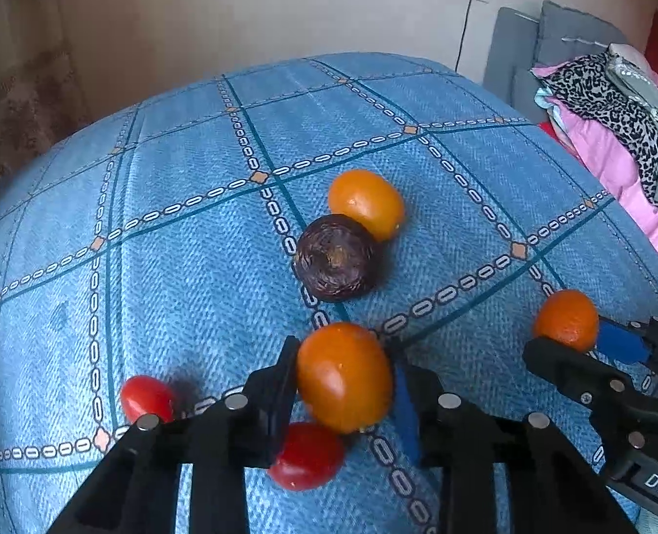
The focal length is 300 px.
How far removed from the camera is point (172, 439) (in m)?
0.07

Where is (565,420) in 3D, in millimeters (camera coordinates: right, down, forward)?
(117, 77, 100)

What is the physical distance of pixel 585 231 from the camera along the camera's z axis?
16.8cm

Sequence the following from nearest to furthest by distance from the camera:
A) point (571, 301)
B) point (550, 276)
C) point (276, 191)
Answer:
point (571, 301) < point (550, 276) < point (276, 191)

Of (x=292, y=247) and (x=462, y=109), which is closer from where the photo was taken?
(x=292, y=247)

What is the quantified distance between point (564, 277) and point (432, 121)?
0.569 feet

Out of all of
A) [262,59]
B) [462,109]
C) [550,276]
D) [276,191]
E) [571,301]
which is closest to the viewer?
[571,301]

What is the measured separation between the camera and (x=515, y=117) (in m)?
0.27

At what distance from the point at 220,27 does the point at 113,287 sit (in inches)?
38.09

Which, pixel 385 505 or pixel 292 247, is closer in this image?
pixel 385 505

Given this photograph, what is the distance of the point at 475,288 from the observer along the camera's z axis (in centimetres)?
14.5

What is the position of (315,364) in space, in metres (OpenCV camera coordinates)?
(-0.005, 0.032, 0.096)

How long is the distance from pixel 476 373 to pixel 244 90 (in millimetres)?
351

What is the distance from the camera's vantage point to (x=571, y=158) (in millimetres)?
232

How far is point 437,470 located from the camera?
0.321 ft

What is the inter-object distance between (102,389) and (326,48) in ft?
3.76

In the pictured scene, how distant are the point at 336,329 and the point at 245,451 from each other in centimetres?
5.2

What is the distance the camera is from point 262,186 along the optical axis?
0.19 metres

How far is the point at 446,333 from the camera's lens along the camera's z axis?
0.436ft

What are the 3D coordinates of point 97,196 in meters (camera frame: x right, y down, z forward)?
(-0.194, -0.059, 0.193)

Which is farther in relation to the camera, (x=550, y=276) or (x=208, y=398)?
(x=550, y=276)

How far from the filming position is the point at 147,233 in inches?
6.70

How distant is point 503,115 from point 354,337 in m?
0.32
